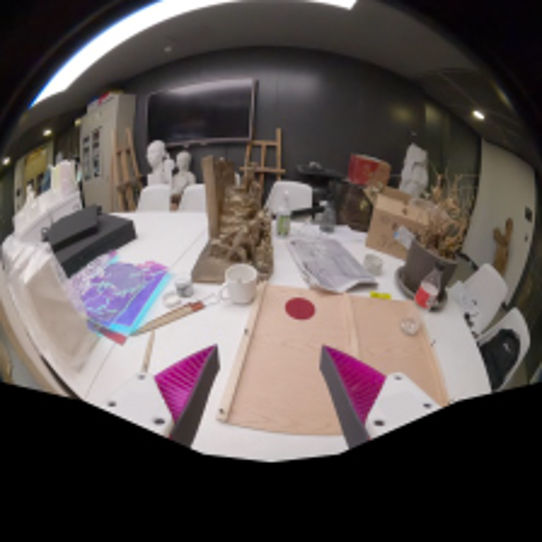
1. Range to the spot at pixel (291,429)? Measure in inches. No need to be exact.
12 in
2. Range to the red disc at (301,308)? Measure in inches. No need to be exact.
24 in
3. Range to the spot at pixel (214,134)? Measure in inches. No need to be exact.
80 in
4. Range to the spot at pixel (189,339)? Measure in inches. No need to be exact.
19 in
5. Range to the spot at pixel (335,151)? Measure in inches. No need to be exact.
84 in
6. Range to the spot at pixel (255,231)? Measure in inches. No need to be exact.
30 in
